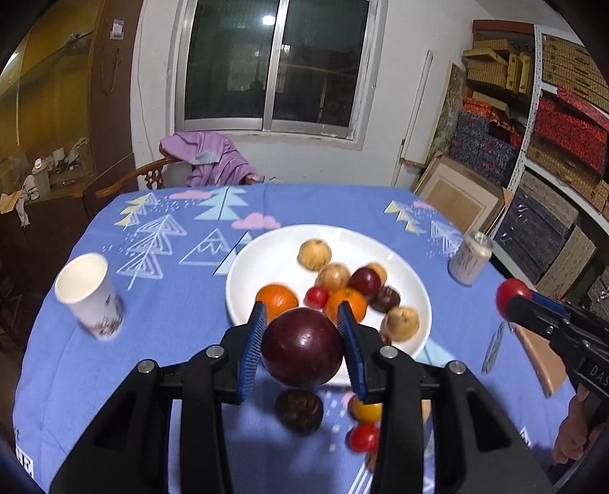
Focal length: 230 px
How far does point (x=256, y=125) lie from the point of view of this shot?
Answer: approx. 124.7 centimeters
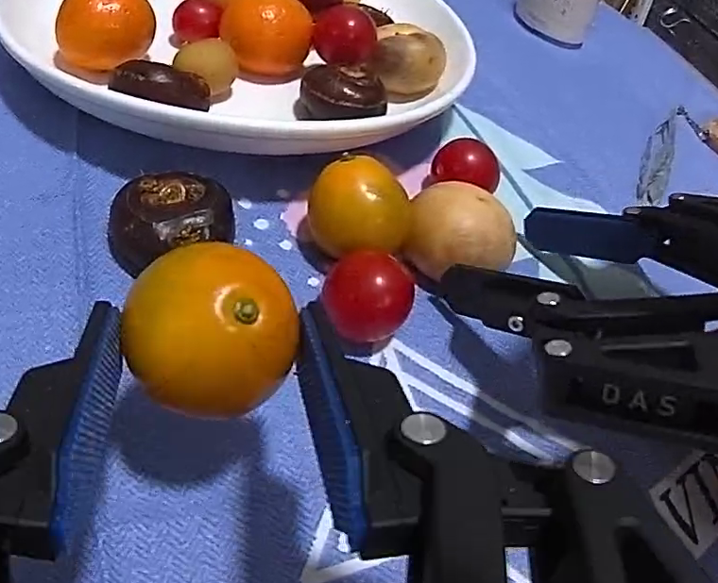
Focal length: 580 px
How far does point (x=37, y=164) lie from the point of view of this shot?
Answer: approx. 20.4 centimeters
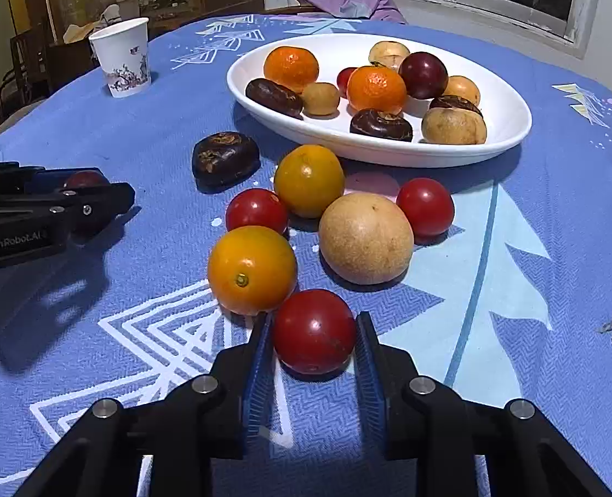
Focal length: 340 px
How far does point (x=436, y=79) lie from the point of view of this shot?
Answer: approx. 21.8 centimeters
